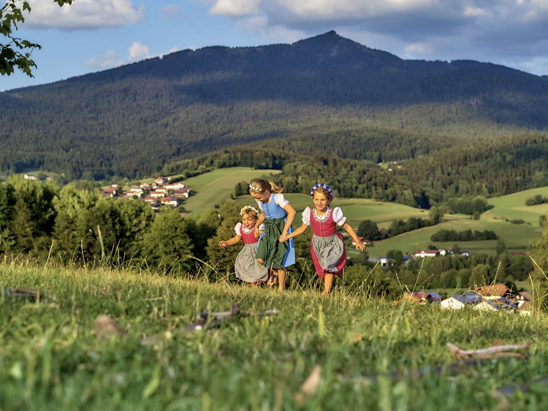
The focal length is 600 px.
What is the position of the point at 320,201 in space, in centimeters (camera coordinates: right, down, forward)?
(86, -7, 1096)

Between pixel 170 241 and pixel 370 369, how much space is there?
41.5 metres

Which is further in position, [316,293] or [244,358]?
[316,293]

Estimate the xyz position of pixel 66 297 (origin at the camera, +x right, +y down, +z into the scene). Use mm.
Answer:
(-1850, 814, 5301)

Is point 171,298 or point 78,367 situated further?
point 171,298

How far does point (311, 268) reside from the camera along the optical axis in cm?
4591

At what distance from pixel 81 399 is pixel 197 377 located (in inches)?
24.8

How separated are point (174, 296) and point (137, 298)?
0.38m

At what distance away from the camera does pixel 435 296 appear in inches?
419

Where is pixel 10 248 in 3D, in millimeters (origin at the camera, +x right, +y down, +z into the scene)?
(-17214, 2792, 38875)

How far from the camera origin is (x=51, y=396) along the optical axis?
115 inches

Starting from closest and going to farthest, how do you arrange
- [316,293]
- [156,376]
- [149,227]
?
[156,376] → [316,293] → [149,227]

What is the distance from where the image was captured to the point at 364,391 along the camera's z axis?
3098 mm

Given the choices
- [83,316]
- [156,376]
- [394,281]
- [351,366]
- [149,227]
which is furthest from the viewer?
[149,227]

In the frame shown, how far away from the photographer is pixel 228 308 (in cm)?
530

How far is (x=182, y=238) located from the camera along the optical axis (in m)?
44.8

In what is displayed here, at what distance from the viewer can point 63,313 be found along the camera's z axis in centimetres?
447

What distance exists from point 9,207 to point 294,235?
1492 inches

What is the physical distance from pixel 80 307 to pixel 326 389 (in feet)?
8.45

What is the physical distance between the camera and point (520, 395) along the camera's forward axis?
10.9ft

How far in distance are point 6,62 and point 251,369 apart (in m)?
12.1

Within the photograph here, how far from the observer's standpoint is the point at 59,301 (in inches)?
195

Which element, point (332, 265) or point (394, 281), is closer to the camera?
point (332, 265)
